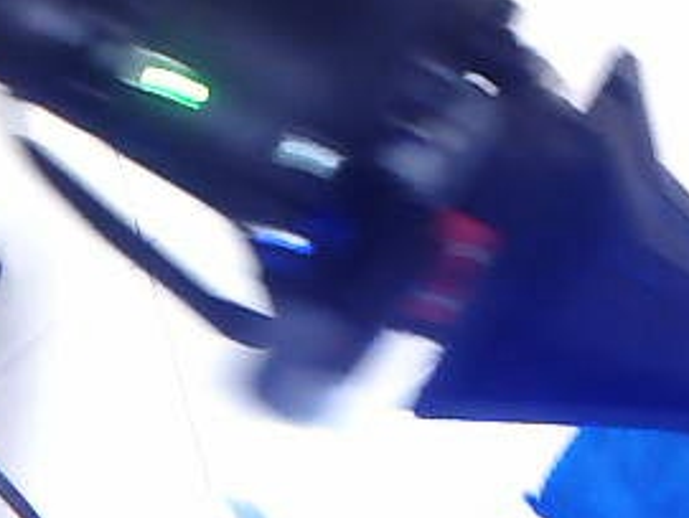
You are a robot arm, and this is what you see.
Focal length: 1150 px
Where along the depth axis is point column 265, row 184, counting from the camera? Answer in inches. Depth: 7.4 inches.
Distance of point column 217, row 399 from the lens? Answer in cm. It's about 146.3 centimeters away.
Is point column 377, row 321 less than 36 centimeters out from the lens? yes
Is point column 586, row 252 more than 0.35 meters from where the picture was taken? no
